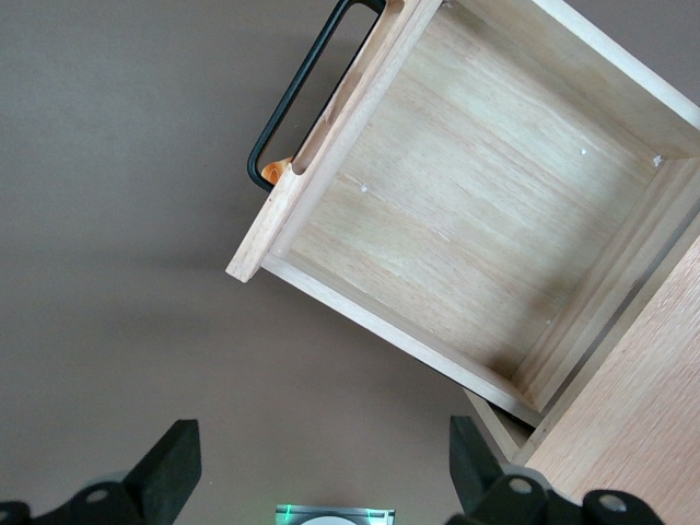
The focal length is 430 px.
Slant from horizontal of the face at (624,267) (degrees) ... 77
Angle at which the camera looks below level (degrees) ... 79
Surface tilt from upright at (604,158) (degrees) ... 89
